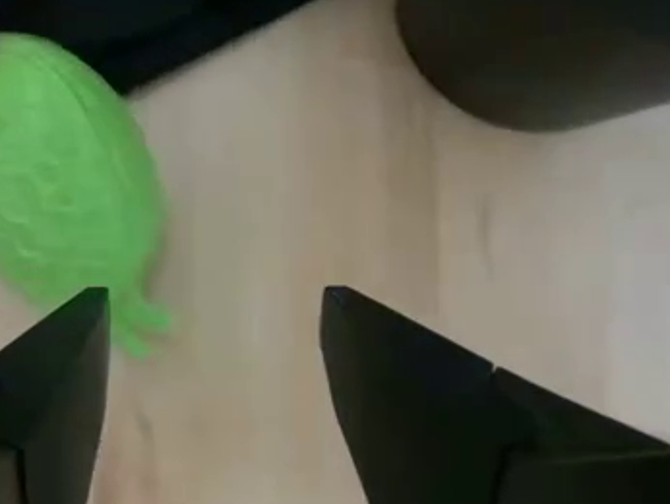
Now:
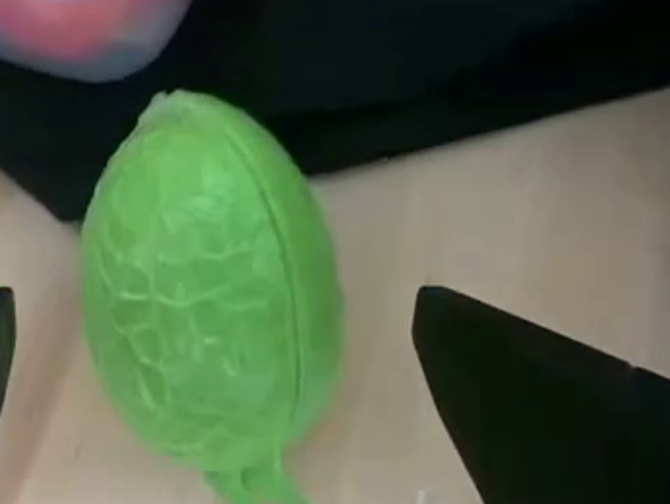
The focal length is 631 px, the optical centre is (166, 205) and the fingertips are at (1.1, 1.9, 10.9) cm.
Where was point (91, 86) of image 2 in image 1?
out of view
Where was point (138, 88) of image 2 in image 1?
out of view
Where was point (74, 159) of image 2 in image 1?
out of view
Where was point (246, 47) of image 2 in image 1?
[53, 3]
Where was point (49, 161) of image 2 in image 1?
out of view
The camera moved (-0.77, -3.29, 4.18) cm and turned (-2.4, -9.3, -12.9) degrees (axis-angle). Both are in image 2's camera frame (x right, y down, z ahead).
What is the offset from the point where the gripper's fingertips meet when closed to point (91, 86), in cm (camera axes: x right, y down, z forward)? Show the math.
Match in image 1: out of view, so can't triangulate
Depth by eye ≈ 14.3 cm
Right of the camera = (x − centre x) × depth / focal length = (91 − 166) × 14.3 / 631 = -1.7 cm
Down from the camera = (y − centre y) × depth / focal length = (86 − 205) × 14.3 / 631 = -2.7 cm
Offset = (right, down, depth) − fingertips = (-1.7, -2.7, 14.3) − (1.1, 1.9, 10.9) = (-2.8, -4.6, 3.4) cm
Is that point where the fingertips would close? no
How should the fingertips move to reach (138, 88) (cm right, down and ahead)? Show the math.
Match in image 1: out of view, so can't triangulate
Depth by eye ≈ 14.3 cm
Right of the camera = (x − centre x) × depth / focal length = (138 − 166) × 14.3 / 631 = -0.6 cm
Down from the camera = (y − centre y) × depth / focal length = (88 − 205) × 14.3 / 631 = -2.7 cm
Offset = (right, down, depth) − fingertips = (-0.6, -2.7, 14.3) − (1.1, 1.9, 10.9) = (-1.7, -4.6, 3.4) cm
Is that point where the fingertips would close? no
